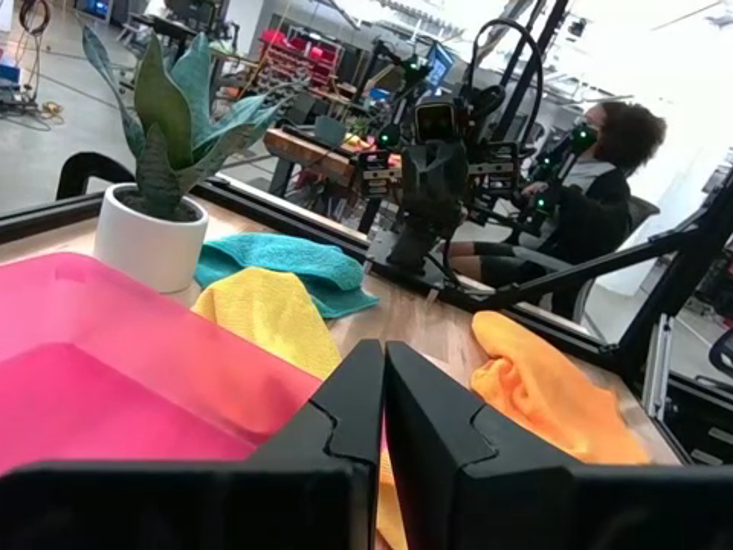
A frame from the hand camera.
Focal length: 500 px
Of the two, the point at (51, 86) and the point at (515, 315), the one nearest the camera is the point at (515, 315).
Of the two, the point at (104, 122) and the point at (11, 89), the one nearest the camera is the point at (11, 89).
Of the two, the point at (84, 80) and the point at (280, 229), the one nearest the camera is the point at (280, 229).
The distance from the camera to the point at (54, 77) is 4.48 m.
